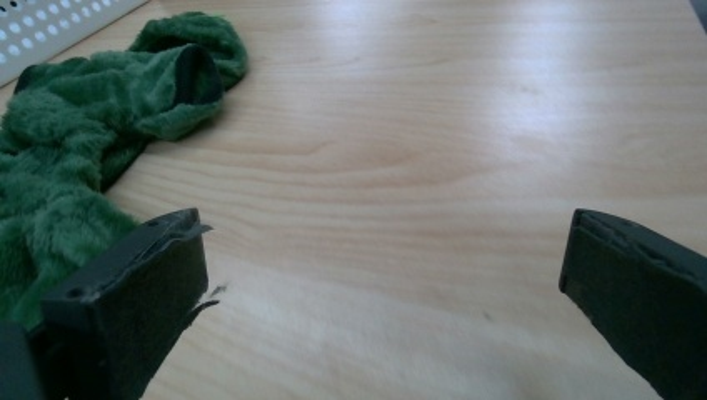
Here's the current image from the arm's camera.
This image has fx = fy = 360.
What's the z-distance of point (230, 277) from the camera? (Unit: cm) Roughly 16.0 cm.
Give a pixel on the fleece, and its distance along the optical axis in cm. (75, 150), 21.1 cm
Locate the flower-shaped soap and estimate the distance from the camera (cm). No flower-shaped soap in view, so I can't say.
What depth would a depth sensor at the camera report for point (240, 194)? (Unit: cm) Roughly 19.6 cm.
